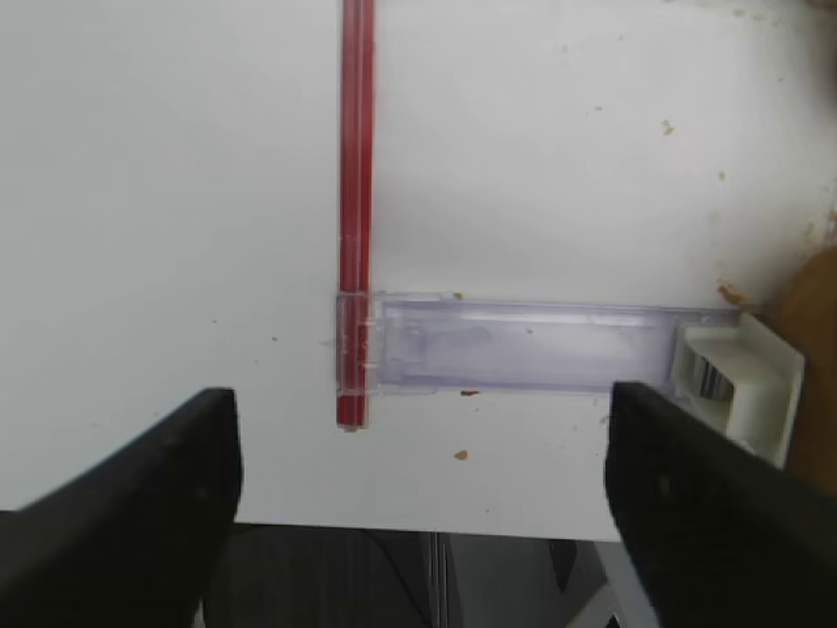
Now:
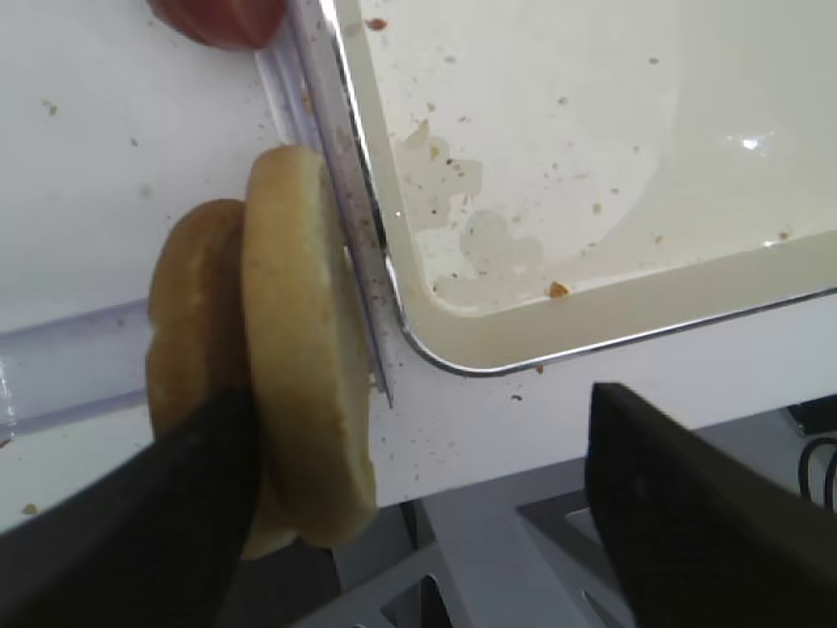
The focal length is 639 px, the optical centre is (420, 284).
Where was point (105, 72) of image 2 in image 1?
[722, 111]
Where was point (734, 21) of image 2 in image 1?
out of view
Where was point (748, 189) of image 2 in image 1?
out of view
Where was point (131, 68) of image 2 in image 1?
[744, 113]
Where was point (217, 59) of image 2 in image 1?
[817, 123]
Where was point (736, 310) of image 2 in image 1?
out of view
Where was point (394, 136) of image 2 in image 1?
out of view
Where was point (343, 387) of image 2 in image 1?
out of view
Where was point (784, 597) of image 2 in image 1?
on the gripper
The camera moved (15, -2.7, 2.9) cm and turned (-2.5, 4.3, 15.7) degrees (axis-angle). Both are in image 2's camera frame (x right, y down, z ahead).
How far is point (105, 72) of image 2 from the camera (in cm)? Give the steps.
Same point in image 1: (722, 111)
Lens distortion: small
With the camera's turn undone = (722, 111) rotated by (2.5, -4.3, -15.7) degrees = (610, 18)
Disparity in x = 610 - 105 = 505 px
Pixels from centre = 610 - 420 = 190 px
Depth = (focal length · move right - pixels from centre · move ahead) / disparity = (639 · 15 - 190 · 2.9) / 505 = (9585 - 551) / 505 = 9034 / 505 = 17.9 cm
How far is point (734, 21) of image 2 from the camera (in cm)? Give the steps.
Same point in image 1: out of view, so can't triangulate
Depth by eye ≈ 19.9 cm
